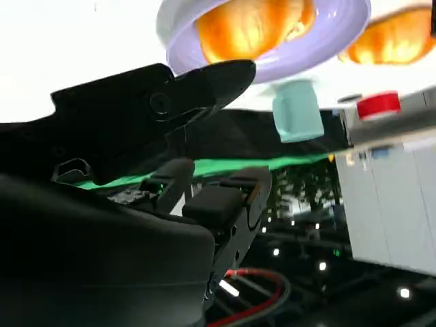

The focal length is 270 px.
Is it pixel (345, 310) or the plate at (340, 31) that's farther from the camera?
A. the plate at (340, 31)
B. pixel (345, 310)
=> B. pixel (345, 310)
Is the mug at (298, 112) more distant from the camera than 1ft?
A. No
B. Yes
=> B. Yes
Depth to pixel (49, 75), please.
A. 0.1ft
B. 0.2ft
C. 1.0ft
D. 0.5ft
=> C. 1.0ft
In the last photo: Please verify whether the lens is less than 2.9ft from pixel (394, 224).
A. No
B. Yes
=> A. No
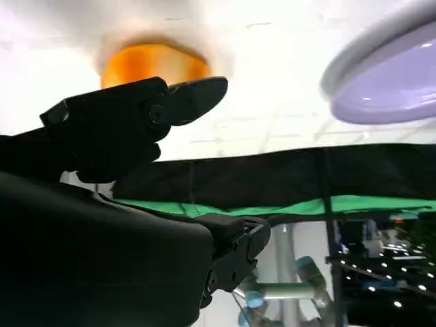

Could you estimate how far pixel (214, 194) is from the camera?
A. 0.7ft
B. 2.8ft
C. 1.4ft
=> B. 2.8ft
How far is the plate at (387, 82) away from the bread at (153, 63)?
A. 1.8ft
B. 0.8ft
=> B. 0.8ft
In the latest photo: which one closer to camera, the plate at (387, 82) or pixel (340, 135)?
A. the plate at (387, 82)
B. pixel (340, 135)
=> A. the plate at (387, 82)
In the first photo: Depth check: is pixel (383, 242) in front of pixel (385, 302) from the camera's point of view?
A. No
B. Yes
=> B. Yes
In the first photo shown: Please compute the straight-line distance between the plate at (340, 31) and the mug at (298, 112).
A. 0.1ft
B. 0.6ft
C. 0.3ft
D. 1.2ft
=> B. 0.6ft
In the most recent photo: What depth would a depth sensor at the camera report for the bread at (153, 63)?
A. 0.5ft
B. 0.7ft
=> B. 0.7ft
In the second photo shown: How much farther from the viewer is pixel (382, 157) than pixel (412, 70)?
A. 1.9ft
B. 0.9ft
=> A. 1.9ft
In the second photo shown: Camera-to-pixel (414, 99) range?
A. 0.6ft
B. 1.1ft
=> B. 1.1ft
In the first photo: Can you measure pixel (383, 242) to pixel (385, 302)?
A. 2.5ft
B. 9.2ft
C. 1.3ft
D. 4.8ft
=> D. 4.8ft
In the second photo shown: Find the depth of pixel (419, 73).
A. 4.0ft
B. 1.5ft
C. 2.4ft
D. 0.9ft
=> D. 0.9ft
